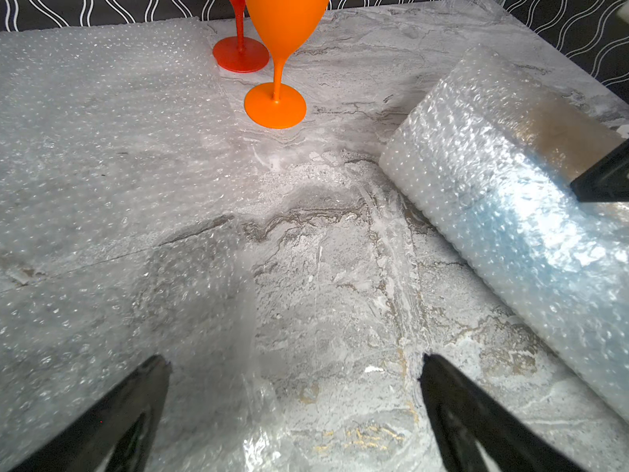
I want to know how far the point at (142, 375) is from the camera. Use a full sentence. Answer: The distance from the camera to the point at (142, 375) is 8.1cm.
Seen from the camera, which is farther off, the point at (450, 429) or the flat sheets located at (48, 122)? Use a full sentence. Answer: Of the pair the point at (450, 429) and the flat sheets located at (48, 122), the one farther out is the flat sheets located at (48, 122).
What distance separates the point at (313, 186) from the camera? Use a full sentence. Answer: The distance from the camera to the point at (313, 186) is 27.1cm.
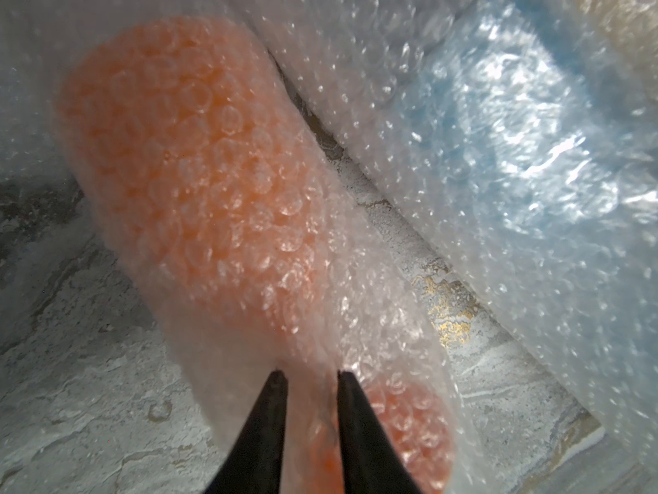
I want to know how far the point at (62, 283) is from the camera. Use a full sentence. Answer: The distance from the camera to the point at (62, 283) is 15.0cm.
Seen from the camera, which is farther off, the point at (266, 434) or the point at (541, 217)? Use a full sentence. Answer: Of the pair the point at (266, 434) and the point at (541, 217), the one farther out is the point at (541, 217).
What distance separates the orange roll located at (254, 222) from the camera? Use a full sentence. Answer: The distance from the camera to the orange roll located at (254, 222) is 9.7cm.
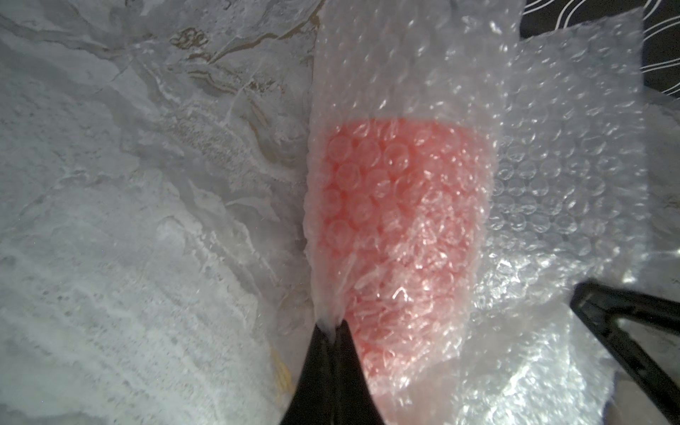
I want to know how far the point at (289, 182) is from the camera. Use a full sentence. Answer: The distance from the camera to the point at (289, 182) is 17.1cm.
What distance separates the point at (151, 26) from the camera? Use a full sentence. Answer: The distance from the camera to the point at (151, 26) is 16.8cm.
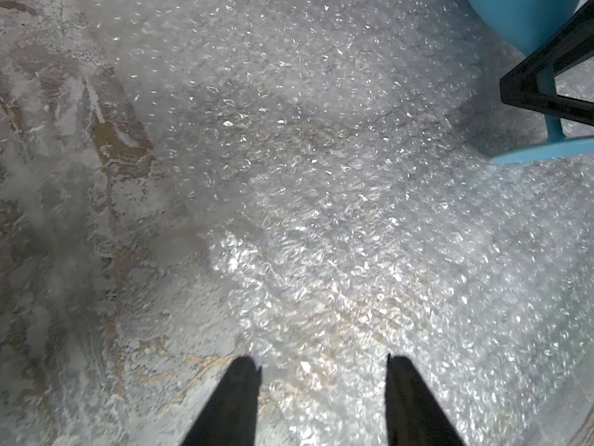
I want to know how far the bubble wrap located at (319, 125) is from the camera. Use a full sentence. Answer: The distance from the camera to the bubble wrap located at (319, 125) is 22.0cm.
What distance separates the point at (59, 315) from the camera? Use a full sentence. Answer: The distance from the camera to the point at (59, 315) is 17.9cm.
